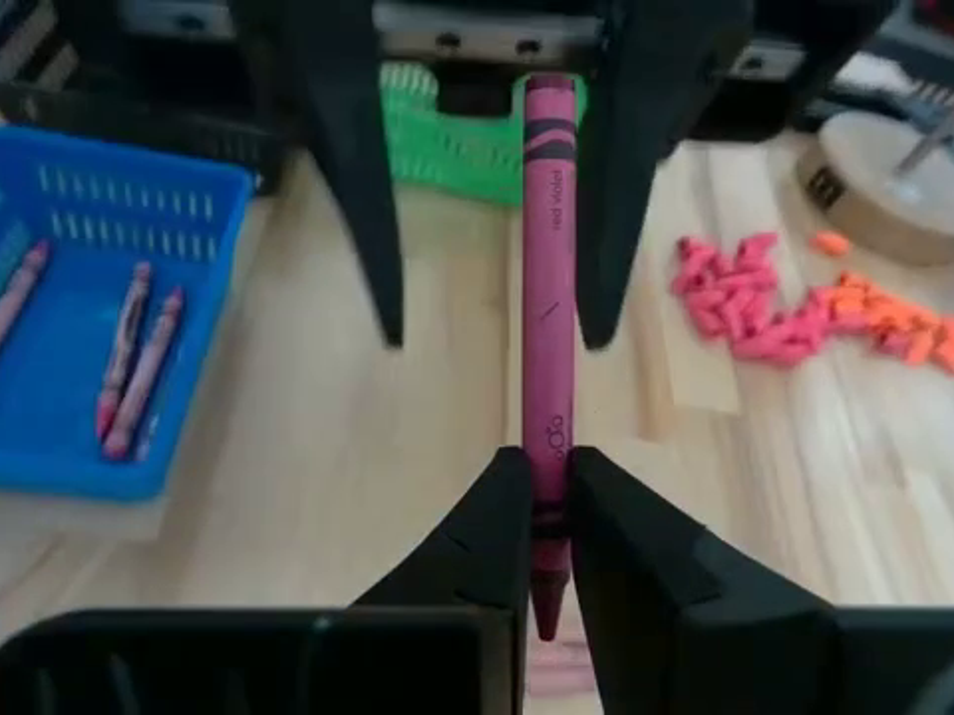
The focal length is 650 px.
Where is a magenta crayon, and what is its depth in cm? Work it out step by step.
Position in the image: (549, 320)
Opposite edges: (546, 640), (550, 74)
Size in pixels = sqrt((550 - 546)^2 + (640 - 74)^2) = 566 px
Actual size: about 8.7 cm
Distance from the camera = focal length * actual size / size in pixels = 650 * 8.7 / 566 = 10.0 cm
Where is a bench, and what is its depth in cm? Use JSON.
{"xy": [342, 426], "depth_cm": 29.4}
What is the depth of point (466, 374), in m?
0.33
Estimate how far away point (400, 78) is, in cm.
36.4
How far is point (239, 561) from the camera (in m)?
0.25
